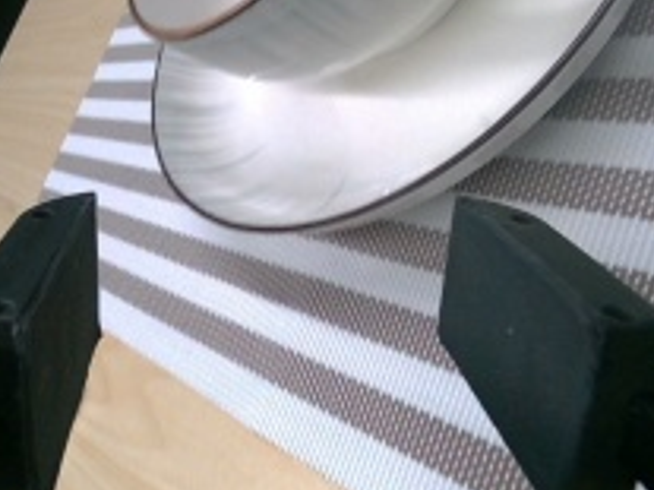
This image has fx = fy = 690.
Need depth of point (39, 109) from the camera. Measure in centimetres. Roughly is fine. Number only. 42
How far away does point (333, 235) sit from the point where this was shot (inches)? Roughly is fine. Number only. 9
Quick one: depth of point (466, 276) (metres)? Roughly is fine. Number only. 0.10
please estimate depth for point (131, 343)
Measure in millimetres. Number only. 266
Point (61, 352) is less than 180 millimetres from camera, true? Yes
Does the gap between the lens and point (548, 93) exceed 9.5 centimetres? Yes
